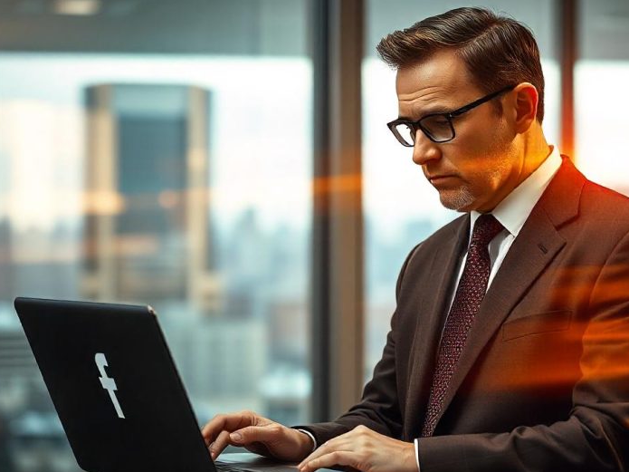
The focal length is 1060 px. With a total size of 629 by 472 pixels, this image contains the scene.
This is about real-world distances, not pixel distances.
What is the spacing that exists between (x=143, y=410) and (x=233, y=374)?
77.6 inches

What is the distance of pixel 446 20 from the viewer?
1880 mm

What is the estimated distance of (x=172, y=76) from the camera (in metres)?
3.51

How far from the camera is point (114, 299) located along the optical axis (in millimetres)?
3433

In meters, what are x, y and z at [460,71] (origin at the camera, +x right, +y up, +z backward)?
(0.25, 0.29, -1.84)

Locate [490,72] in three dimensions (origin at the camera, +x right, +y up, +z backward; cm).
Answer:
(31, 29, -185)

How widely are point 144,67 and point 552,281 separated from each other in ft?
6.76

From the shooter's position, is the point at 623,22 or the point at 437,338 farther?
the point at 623,22

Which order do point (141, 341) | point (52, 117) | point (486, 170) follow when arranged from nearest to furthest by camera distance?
point (141, 341) → point (486, 170) → point (52, 117)

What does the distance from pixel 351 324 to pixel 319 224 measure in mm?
364

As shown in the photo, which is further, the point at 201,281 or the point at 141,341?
the point at 201,281

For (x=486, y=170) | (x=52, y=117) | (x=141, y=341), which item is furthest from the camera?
(x=52, y=117)

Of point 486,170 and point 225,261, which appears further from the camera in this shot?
point 225,261

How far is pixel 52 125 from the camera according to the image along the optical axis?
3340 mm

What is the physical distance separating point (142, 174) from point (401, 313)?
1.59 m

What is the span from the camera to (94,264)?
3387 mm

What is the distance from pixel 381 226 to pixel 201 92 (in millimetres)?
769

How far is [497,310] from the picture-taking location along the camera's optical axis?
1.79 m

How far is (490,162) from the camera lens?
6.12 feet

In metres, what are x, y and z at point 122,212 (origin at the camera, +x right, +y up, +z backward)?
(-0.61, 0.08, -3.42)

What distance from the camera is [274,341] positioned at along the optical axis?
3.62 metres

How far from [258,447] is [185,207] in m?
1.71

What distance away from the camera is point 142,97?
11.4ft
